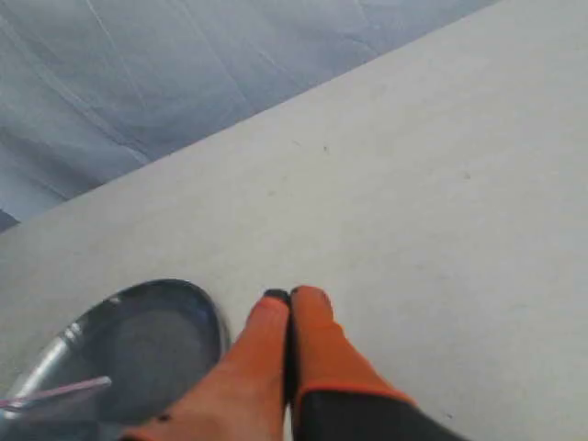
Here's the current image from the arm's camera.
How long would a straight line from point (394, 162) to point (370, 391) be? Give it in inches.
Approximately 15 inches.

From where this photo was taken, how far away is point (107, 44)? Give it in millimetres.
Depth: 767 millimetres.

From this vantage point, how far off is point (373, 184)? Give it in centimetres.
Close to 43 centimetres.

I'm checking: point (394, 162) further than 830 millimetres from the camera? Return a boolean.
false

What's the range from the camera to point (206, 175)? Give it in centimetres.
I'd say 63 centimetres.

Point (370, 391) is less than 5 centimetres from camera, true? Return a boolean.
false

